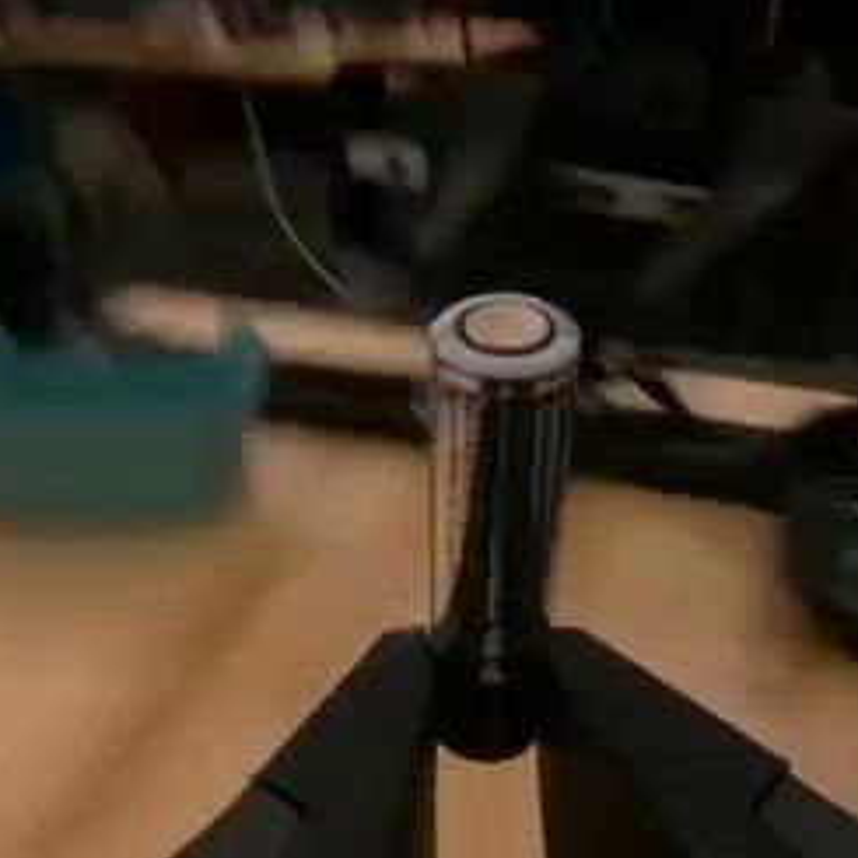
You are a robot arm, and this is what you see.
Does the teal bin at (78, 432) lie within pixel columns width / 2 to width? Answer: no
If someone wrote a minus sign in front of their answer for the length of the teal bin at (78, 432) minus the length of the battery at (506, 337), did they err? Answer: yes
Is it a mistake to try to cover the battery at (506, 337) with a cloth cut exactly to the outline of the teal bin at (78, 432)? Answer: no
